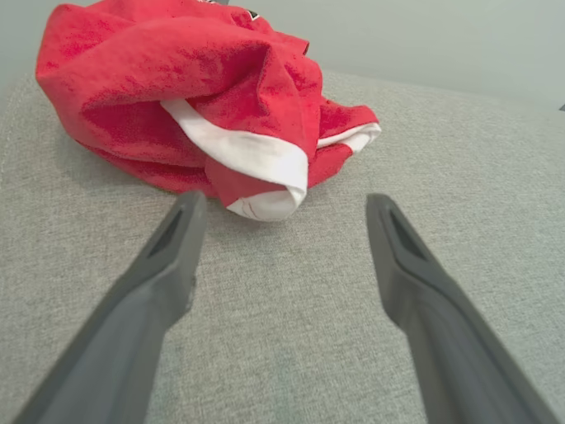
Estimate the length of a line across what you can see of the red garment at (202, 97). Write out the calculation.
Physical size ~ 15.8 cm
Endpoints: (42, 44), (358, 150)
Size in the image = sqrt((358 - 42)**2 + (150 - 44)**2) = 333 px
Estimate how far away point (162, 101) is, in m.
0.175
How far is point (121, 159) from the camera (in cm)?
20.1
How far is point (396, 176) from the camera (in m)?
0.270
